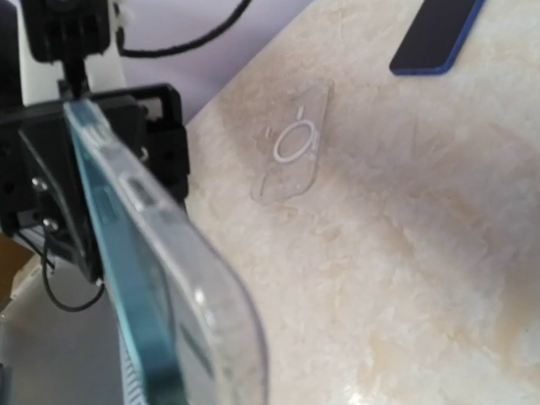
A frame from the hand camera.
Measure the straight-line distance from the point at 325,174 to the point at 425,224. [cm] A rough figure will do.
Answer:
13 centimeters
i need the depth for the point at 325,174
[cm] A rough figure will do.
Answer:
47 centimeters
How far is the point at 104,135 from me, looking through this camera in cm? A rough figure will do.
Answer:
14 centimeters
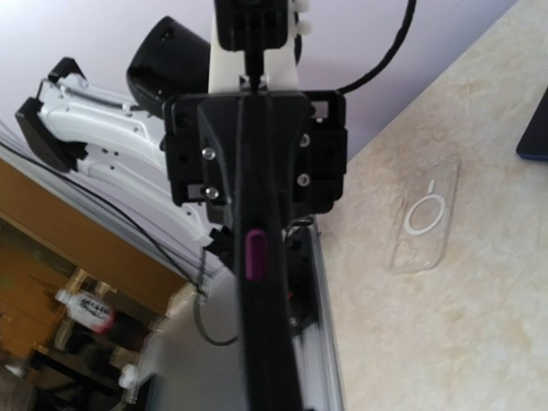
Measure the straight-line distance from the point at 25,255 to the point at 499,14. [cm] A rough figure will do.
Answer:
482 centimeters
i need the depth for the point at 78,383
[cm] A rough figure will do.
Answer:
328 centimeters
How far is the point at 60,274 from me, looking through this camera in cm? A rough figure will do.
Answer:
445 centimeters
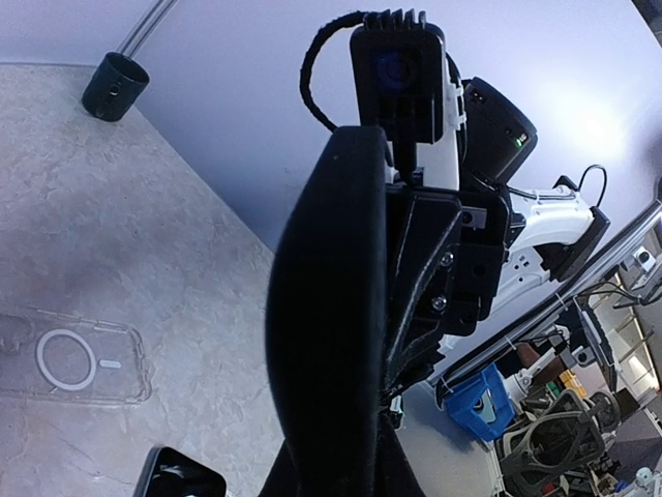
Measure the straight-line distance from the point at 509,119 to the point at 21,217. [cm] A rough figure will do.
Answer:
43 centimeters
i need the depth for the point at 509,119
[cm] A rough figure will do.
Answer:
21 centimeters
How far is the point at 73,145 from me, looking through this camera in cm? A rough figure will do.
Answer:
39 centimeters
